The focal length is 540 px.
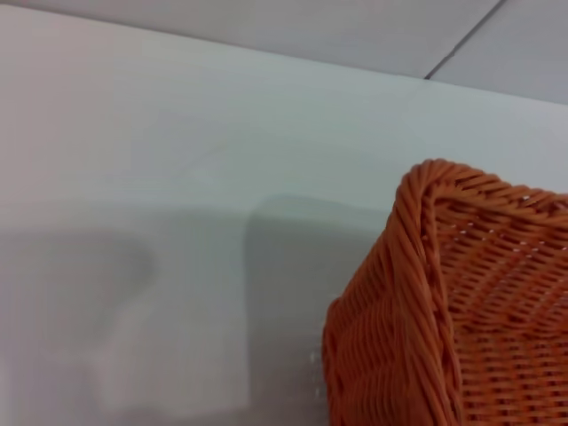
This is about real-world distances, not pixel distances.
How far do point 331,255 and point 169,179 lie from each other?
100mm

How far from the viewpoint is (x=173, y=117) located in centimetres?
30.7

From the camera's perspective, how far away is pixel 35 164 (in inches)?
10.17

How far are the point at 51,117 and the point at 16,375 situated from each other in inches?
5.03

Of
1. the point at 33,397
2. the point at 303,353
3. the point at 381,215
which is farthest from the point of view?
the point at 381,215

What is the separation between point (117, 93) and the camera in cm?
29.8

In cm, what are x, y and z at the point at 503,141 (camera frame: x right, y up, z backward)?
(18.0, 5.9, -43.6)

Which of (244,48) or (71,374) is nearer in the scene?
(71,374)

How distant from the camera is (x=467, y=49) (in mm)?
404

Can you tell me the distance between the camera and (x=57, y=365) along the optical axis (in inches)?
8.71

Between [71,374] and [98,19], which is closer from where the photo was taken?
[71,374]

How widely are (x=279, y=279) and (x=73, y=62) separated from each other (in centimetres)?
16.1

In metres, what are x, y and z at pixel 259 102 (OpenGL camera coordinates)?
(-0.012, 0.071, -0.341)

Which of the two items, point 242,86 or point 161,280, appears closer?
point 161,280

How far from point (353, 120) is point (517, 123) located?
0.565ft

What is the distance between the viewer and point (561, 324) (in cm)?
31.5

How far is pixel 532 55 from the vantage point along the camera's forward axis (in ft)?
1.39

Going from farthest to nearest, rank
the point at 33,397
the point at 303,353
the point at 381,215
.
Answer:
the point at 381,215, the point at 303,353, the point at 33,397

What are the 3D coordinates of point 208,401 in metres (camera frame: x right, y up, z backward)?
(-0.031, -0.082, -0.240)

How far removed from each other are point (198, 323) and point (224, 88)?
0.499 feet

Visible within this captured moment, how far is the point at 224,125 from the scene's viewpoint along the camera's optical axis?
320 millimetres

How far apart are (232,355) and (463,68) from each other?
0.30m

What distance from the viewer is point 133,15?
0.32m
